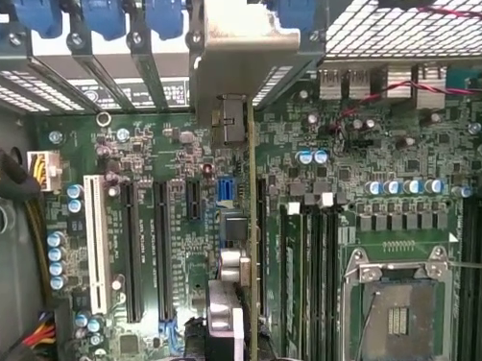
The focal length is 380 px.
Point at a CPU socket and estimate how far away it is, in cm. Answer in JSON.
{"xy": [396, 316], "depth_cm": 25.6}
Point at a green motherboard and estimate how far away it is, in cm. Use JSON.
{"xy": [190, 157], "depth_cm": 24.0}
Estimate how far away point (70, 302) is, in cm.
24.5
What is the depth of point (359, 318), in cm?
25.5
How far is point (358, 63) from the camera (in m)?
0.21
